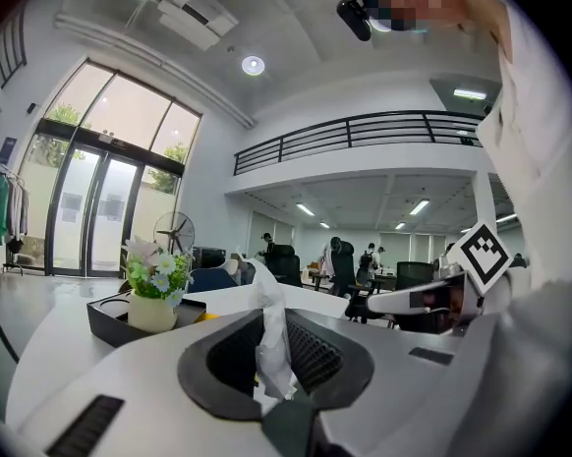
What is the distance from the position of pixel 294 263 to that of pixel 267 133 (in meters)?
3.61

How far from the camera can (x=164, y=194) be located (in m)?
2.64

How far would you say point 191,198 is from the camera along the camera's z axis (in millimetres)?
3013

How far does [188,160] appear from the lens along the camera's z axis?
2967 mm

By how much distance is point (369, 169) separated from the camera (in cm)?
216.2

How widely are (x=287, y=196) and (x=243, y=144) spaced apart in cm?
212.5

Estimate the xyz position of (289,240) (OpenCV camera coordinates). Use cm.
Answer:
(15.8, 53.2, 666.0)

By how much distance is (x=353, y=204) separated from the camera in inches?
168.04

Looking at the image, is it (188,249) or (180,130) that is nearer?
(188,249)

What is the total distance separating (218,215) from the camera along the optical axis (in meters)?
3.70

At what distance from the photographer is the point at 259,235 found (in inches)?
205.66

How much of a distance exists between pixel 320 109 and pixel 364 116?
1072 millimetres

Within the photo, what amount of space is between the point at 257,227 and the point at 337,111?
4.08 metres

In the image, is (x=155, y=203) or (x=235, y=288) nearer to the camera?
(x=235, y=288)

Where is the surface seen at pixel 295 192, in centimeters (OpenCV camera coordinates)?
(26.5, -101.2, 406.8)

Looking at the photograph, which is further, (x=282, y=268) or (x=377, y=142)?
(x=377, y=142)

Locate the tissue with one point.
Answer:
(275, 344)

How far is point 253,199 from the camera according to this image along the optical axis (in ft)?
15.98
